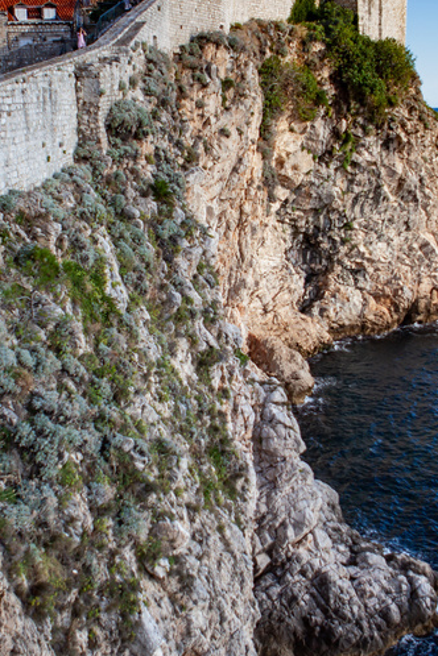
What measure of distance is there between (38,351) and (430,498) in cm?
1883

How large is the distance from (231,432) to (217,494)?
8.94ft

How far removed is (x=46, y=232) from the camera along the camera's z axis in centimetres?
1878

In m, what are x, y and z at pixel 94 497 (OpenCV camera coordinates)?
(-2.53, 3.41, 16.15)

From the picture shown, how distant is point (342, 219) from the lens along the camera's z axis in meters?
45.6

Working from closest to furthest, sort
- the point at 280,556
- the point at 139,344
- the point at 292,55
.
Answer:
the point at 139,344, the point at 280,556, the point at 292,55

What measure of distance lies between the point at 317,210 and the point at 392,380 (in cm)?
1101

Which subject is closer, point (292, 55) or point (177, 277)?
point (177, 277)

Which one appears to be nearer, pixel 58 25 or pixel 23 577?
pixel 23 577

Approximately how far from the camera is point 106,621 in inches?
590

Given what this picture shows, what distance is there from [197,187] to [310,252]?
19.1 meters

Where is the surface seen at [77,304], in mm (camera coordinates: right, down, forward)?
(-3332, -559, 18436)

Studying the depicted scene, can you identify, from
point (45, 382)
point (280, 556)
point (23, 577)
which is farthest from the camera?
point (280, 556)

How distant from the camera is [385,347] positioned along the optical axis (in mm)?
44460

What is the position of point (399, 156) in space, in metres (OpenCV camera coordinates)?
(10.69, -10.29, 46.95)

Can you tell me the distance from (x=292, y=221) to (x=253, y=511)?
82.3ft

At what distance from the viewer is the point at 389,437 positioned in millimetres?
34383

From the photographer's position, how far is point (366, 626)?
928 inches

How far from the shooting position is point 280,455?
26.4 m

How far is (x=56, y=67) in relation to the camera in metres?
21.3

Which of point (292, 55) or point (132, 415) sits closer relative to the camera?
point (132, 415)

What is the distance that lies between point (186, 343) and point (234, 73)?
17.3m

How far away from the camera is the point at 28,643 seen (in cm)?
1323
